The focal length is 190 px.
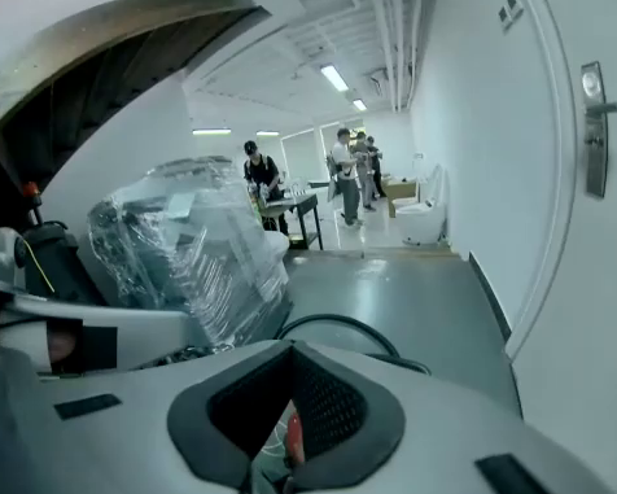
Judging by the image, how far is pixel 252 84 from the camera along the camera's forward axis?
8.251 ft

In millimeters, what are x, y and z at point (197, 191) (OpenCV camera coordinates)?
(-408, -208, 646)

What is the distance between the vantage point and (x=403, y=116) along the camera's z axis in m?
4.19

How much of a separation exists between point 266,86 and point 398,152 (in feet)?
11.79

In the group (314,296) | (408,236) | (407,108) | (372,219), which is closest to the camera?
(314,296)

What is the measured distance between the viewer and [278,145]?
188.18 inches

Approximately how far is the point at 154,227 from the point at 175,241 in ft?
0.28

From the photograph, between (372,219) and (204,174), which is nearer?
(204,174)

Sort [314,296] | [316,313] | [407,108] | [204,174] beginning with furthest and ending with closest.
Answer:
[407,108], [314,296], [316,313], [204,174]

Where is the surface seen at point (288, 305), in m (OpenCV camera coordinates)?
(-0.132, 0.392, 1.281)

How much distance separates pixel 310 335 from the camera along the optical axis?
1.11m

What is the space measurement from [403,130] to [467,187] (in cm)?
391.7

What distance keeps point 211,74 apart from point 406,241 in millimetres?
3261

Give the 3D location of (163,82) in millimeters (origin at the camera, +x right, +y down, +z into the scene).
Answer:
(-1479, -1734, 1364)

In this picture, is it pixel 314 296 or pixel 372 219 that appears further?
pixel 372 219

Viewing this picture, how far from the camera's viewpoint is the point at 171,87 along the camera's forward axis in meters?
1.48

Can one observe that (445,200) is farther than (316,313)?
Yes

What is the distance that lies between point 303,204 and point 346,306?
125.2cm

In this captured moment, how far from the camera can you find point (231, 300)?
0.79m

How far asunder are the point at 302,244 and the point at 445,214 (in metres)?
1.85

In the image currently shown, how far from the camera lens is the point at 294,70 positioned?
2.35m

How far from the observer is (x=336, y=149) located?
9.750ft

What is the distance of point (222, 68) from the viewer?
165.8cm
